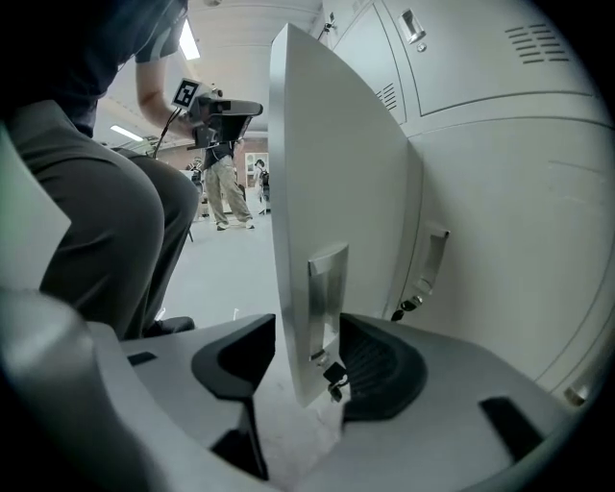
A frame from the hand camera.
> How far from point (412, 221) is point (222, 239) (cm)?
164.8
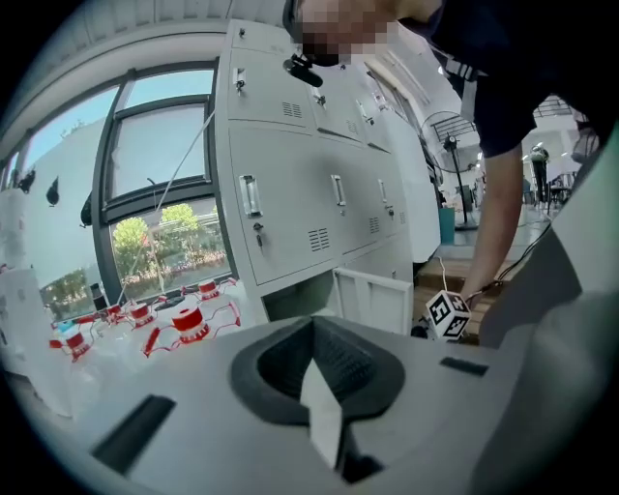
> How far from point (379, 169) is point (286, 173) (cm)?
57.9
